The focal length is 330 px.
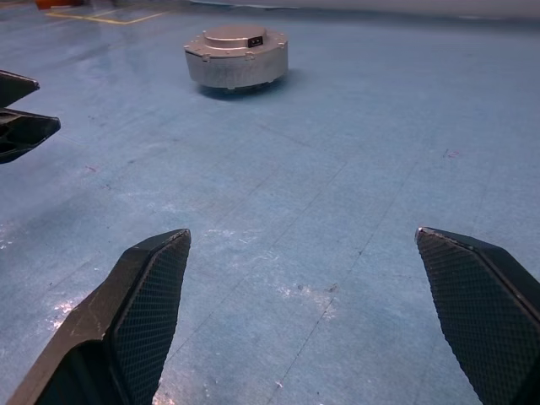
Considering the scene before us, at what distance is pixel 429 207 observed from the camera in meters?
0.18

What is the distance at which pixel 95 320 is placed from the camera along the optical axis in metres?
0.06

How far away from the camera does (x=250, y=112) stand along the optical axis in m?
0.28

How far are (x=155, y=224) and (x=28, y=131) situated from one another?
0.306 feet

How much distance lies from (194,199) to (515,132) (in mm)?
227

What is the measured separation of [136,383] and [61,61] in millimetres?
515

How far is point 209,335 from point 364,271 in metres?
0.07

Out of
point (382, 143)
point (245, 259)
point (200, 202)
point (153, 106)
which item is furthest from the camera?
point (153, 106)

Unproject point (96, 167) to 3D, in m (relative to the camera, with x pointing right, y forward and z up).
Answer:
(-0.116, 0.228, 0.024)

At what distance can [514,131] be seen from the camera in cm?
23.6

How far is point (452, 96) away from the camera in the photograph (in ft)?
0.95

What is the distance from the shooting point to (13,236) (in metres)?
0.18

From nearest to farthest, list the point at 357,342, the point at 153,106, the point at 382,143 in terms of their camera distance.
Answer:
the point at 357,342 < the point at 382,143 < the point at 153,106

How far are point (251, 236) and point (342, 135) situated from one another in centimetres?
11.7

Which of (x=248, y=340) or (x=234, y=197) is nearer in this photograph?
(x=248, y=340)

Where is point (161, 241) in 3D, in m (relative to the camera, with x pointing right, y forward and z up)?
(-0.027, 0.087, -0.010)

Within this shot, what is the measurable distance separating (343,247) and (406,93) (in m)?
0.20

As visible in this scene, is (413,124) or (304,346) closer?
(304,346)

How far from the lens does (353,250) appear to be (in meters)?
0.16

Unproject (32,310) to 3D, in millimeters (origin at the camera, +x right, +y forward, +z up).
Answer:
(-100, 142, -46)

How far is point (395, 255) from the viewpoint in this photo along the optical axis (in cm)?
15.6

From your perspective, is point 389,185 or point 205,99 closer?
point 389,185

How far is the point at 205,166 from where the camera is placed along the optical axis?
223mm
